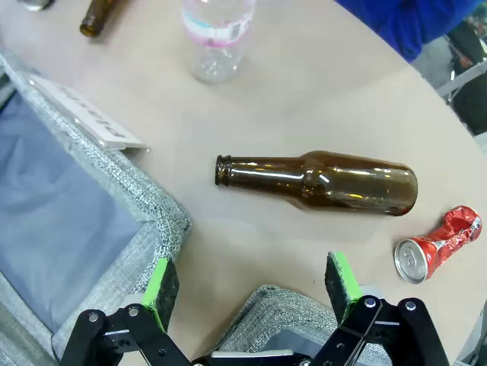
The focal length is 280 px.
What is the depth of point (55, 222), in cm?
22.4
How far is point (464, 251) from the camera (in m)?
0.29
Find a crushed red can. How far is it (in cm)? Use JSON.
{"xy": [418, 255], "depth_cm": 23.5}
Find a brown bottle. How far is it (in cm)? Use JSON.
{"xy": [322, 178], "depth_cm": 22.7}
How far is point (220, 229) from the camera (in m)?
0.25
